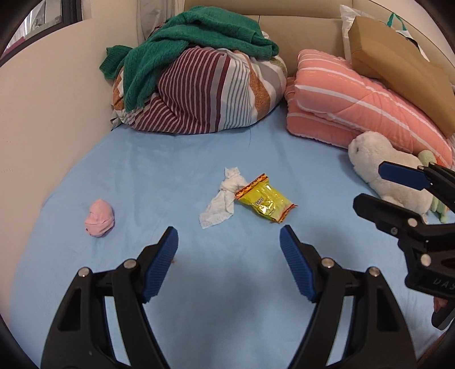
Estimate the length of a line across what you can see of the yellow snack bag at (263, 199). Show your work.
Real size ≈ 8.2 cm
Endpoints: (248, 184), (283, 219)
Size in the image = √((283 − 248)² + (219 − 184)²) = 49 px
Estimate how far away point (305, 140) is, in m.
0.410
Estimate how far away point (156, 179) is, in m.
0.345
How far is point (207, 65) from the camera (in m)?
0.297
